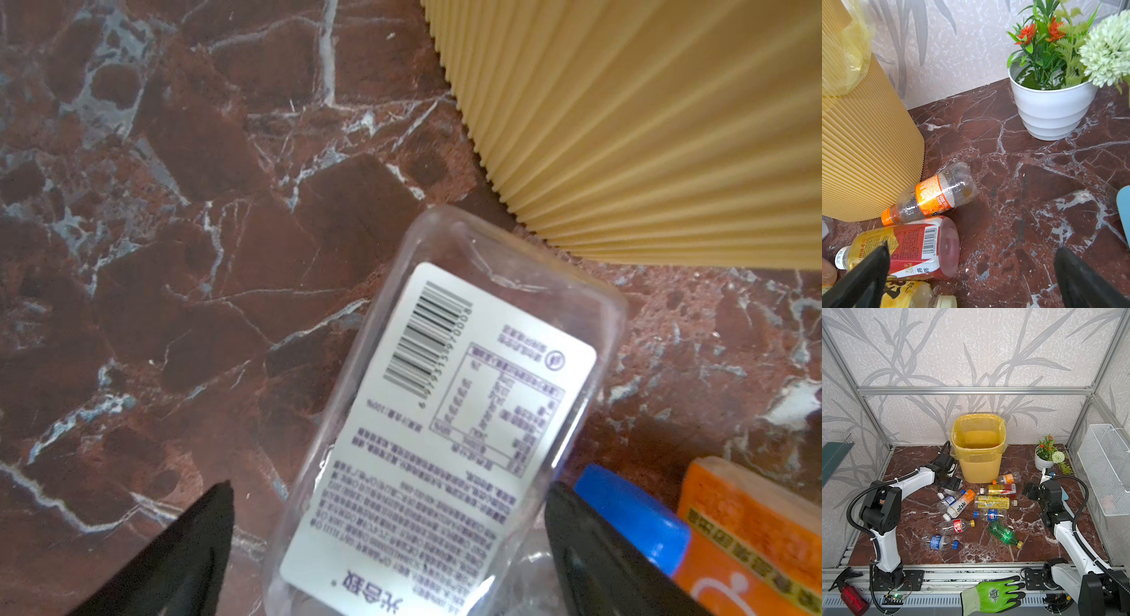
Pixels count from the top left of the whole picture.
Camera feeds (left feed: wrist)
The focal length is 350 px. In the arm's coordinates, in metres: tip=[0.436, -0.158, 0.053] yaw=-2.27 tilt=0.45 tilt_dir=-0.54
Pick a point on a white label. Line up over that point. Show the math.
White label: pixel (453, 417)
Where the gripper would land: (386, 500)
Error right in the image ≈ 0.018 m
Error up in the image ≈ 0.022 m
Image right, in the arm's axes = (cos(yaw), sin(yaw)) = (cos(-2.27), sin(-2.27)) = (-0.644, -0.765)
Image up, in the arm's axes = (-sin(yaw), cos(yaw)) = (0.765, -0.644)
Move = error right × image right + error up × image up = 0.018 × (-0.644, -0.765) + 0.022 × (0.765, -0.644) = (0.005, -0.028) m
New position = tip + move = (0.436, -0.158) + (0.005, -0.028) = (0.441, -0.186) m
Length of the move = √(0.005² + (-0.028)²) = 0.028 m
Already lined up (within 0.02 m)? 0.028 ≥ 0.02, so no
